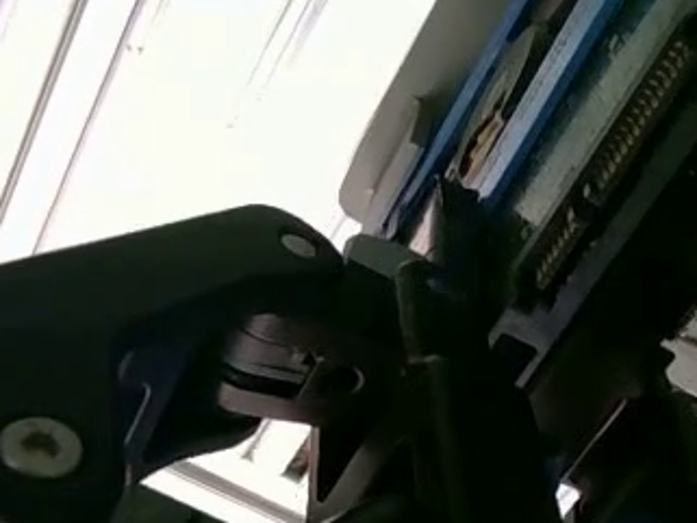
How far do you reckon the surface at 5,281 is from the surface at 272,85 in inches? A rough figure will do. Use a full sentence.
=> Going straight from the surface at 5,281 to the surface at 272,85 covers 8 inches.
camera distance: the surface at 272,85 less than the disk seen at 643,133? Answer yes or no.
=> no
From where the camera sits, does the surface at 335,29 lie nearer than the surface at 587,248? Answer yes or no.
=> no
Give the 3D distance separating the surface at 335,29 and the disk seen at 643,133. (Unit: inches) A rough figure will do. Use a full sentence.
=> The direct distance between the surface at 335,29 and the disk seen at 643,133 works out to 7 inches.
Camera-to-surface at 135,298 range in inches? A rough figure will do. Use a full sentence.
=> The camera is separated from the surface at 135,298 by 4 inches.
Is the surface at 489,33 or is the surface at 5,281 the farther one from the camera? Use a full sentence.
=> For the surface at 489,33 versus the surface at 5,281, the deeper object is the surface at 489,33.
In three-dimensional space, how far apart are the surface at 489,33 and the surface at 628,370 in inches? A rough figure will do. Use a full sentence.
=> The direct distance between the surface at 489,33 and the surface at 628,370 works out to 6 inches.
